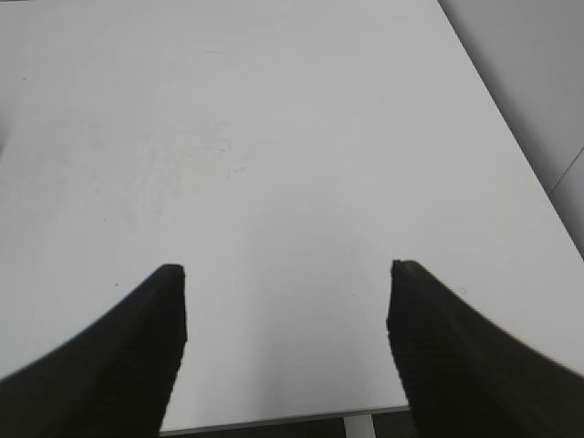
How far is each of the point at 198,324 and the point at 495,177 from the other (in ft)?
1.050

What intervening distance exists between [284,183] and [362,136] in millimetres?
109

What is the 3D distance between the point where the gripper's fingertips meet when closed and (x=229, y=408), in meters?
0.240

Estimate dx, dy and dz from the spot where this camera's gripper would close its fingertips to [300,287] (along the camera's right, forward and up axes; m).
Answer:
(0.007, 0.259, -0.047)

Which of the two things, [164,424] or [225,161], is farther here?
[225,161]

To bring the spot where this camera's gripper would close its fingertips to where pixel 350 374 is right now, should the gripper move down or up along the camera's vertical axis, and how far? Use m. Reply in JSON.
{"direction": "down", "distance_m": 0.104}

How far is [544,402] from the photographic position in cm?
6.2

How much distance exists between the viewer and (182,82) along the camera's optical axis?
0.543 metres

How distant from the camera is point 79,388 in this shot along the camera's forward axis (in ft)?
0.221

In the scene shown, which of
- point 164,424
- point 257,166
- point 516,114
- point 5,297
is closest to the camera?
point 164,424

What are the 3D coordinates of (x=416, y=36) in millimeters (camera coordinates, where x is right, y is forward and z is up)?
(164, 605, 224)

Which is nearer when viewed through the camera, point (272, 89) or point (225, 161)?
point (225, 161)

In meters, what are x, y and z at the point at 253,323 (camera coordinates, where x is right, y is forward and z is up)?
(-0.033, 0.361, -0.097)

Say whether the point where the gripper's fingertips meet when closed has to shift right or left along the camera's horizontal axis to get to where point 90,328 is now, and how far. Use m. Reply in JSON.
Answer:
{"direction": "left", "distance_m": 0.038}

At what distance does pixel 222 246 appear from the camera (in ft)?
1.326

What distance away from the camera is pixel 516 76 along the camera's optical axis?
0.541 meters

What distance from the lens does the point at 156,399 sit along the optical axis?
0.320 ft

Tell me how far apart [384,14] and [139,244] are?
1.526ft

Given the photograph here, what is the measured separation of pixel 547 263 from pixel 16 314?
449mm

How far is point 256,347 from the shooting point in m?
0.349

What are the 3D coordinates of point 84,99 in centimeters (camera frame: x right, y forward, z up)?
(-24.3, 52.2, 11.9)

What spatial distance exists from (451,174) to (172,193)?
280mm

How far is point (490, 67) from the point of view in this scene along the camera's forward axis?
0.593m

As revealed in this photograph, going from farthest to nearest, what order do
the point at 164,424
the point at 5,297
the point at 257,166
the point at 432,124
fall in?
the point at 432,124 > the point at 257,166 > the point at 5,297 > the point at 164,424

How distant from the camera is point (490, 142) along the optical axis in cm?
48.5

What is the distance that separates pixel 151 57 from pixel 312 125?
0.775 feet

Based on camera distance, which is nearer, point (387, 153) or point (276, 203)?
point (276, 203)
